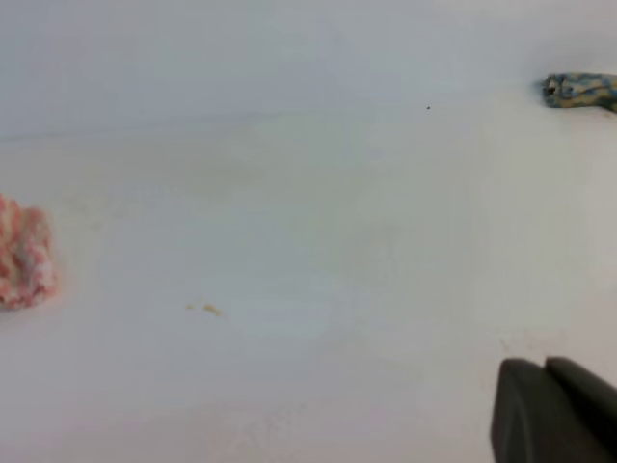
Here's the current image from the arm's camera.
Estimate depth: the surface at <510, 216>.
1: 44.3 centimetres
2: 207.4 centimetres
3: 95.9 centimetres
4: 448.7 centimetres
1
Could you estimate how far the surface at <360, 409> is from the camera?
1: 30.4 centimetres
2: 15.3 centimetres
1
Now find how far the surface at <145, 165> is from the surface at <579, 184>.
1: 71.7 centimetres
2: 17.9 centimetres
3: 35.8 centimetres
3
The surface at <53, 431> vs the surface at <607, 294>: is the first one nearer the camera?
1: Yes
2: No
1
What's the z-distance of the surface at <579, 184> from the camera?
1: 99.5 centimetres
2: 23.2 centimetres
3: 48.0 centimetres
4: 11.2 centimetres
3
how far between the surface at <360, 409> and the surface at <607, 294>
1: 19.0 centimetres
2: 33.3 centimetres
1
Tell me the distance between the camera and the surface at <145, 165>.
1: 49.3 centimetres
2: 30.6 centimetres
1
